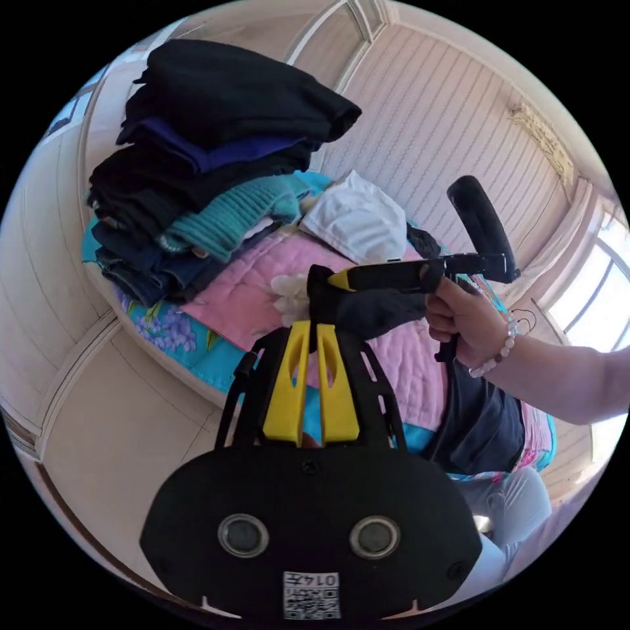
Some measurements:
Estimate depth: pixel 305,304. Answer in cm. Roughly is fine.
31cm
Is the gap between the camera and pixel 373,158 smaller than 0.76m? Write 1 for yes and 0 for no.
0
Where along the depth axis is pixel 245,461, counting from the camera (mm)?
45mm
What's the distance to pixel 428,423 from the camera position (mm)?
271mm
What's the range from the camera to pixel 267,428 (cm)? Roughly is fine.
6cm
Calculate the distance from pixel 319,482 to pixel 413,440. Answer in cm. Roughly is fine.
33cm
